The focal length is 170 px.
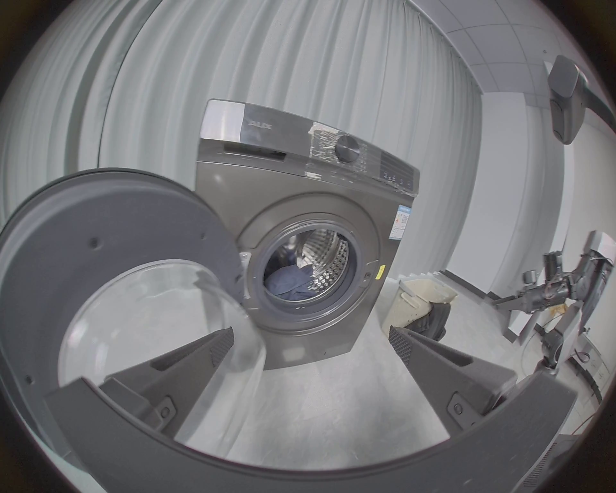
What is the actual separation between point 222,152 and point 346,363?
0.892 meters

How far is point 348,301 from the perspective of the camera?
21.45 inches

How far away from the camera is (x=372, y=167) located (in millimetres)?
365

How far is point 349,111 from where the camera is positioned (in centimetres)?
81.5

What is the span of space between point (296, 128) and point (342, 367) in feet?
2.893

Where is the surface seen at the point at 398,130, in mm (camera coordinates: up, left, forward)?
(803, -628, 914)

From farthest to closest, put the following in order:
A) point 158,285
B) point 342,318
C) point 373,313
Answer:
point 373,313
point 342,318
point 158,285

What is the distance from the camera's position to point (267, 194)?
321 millimetres

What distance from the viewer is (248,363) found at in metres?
0.246

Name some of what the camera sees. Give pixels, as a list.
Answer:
- open door (121,269)

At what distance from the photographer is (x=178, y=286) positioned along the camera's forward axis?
156 mm

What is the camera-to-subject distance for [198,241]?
18.5 cm

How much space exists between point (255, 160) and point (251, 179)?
1.43 inches

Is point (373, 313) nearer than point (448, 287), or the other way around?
point (448, 287)

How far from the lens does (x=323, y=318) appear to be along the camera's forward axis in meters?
0.531

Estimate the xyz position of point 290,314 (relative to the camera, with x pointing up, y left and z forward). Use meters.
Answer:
(-0.207, 0.051, 0.483)

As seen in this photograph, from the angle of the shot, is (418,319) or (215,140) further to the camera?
(418,319)

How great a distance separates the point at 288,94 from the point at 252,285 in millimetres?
964
